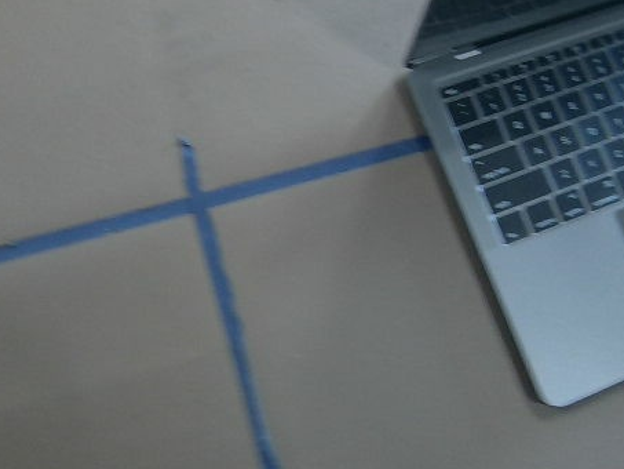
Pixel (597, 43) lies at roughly 0.411 m from the camera.
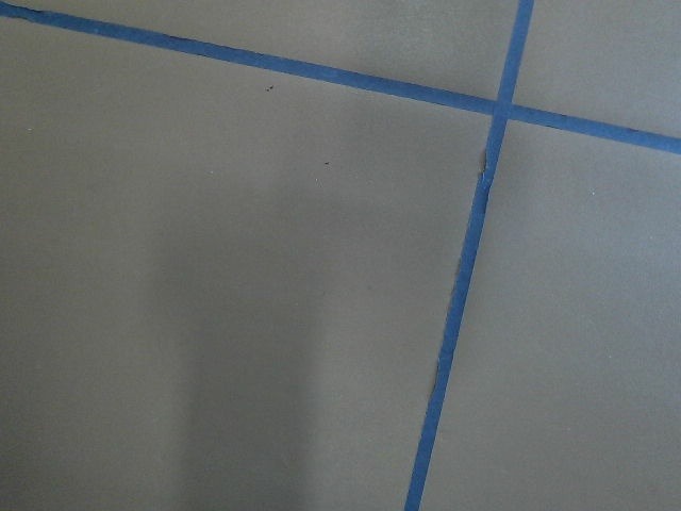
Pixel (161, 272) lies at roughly 0.349 m from the camera.
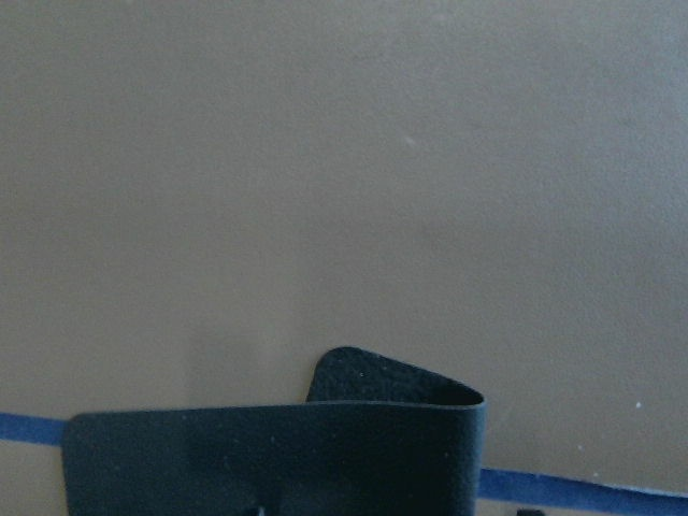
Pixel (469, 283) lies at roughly 0.159 m from the camera.
